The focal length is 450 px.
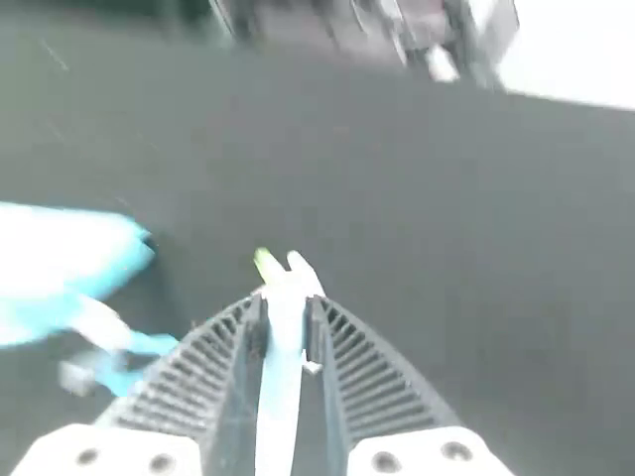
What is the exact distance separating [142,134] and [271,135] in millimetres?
114

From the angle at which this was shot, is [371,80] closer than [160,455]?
No

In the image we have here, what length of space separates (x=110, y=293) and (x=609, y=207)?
425 millimetres

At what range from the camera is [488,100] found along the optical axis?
1.462 ft

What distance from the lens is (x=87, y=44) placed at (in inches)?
17.46

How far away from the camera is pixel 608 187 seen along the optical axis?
1.344 feet

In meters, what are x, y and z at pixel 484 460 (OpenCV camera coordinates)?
(0.028, 0.037, 0.074)

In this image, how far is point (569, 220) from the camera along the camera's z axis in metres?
0.392

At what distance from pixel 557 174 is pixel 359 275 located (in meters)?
0.212

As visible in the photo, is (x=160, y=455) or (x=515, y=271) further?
(x=515, y=271)

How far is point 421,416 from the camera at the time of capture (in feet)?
0.282

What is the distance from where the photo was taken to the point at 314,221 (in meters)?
0.376

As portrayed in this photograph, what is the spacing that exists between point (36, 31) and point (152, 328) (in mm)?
334

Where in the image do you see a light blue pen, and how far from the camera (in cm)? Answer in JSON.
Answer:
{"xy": [281, 357], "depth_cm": 13.1}

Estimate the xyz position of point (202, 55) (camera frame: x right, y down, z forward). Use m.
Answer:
(-0.108, -0.175, 0.446)

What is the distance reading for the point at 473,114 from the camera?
43.7 cm

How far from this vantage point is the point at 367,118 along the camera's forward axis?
1.397 feet
